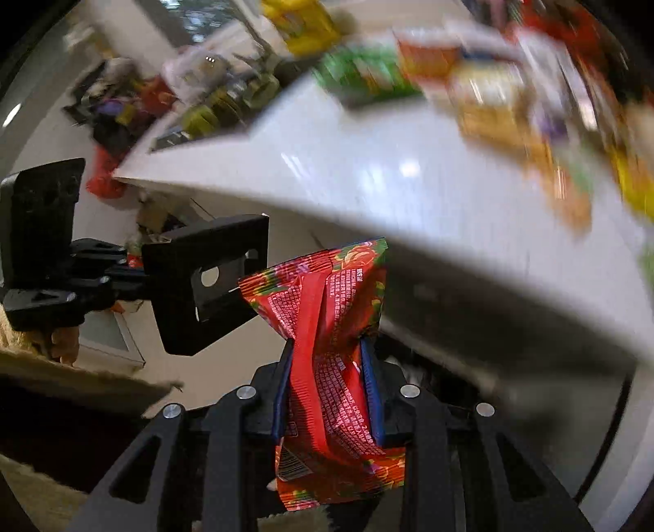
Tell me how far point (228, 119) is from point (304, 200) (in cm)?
61.3

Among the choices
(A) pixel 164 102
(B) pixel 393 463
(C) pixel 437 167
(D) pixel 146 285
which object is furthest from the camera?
(A) pixel 164 102

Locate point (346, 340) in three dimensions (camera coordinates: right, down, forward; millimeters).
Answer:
(8, 25, 110)

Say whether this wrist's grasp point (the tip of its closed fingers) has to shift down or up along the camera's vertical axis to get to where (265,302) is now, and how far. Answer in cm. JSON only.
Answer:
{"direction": "up", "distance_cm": 2.7}

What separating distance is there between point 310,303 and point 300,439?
0.059 metres

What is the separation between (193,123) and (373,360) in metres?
0.714

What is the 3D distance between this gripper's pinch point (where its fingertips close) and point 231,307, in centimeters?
10.1

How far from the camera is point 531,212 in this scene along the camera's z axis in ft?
0.443

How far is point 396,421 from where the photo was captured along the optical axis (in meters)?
0.067

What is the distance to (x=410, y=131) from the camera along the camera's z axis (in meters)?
0.201

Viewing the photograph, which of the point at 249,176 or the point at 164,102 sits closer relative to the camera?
the point at 249,176

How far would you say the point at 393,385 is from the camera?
84 millimetres

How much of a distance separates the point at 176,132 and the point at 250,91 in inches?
10.04

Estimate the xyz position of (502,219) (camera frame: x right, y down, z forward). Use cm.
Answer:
(12.2, -4.6, 14.3)

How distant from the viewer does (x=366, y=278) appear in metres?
0.124

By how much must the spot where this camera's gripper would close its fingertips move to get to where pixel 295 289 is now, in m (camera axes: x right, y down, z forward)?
(-0.018, -0.033, 0.000)

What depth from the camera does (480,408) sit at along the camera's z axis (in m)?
0.065

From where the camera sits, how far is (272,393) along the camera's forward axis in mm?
80

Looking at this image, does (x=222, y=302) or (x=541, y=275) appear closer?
(x=541, y=275)

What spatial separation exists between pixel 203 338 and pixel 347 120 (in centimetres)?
26.0

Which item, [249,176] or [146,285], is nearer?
[146,285]

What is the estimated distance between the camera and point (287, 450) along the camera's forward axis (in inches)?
3.20

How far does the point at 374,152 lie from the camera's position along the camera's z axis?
8.03 inches

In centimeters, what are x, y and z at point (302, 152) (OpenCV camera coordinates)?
(-2.8, -13.9, 24.0)

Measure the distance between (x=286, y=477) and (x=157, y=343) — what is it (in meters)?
1.812

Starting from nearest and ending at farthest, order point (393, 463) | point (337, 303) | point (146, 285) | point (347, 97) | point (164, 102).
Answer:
1. point (393, 463)
2. point (337, 303)
3. point (146, 285)
4. point (347, 97)
5. point (164, 102)

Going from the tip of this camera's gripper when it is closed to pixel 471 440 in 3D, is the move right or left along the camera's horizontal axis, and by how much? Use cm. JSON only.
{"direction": "right", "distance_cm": 4.2}
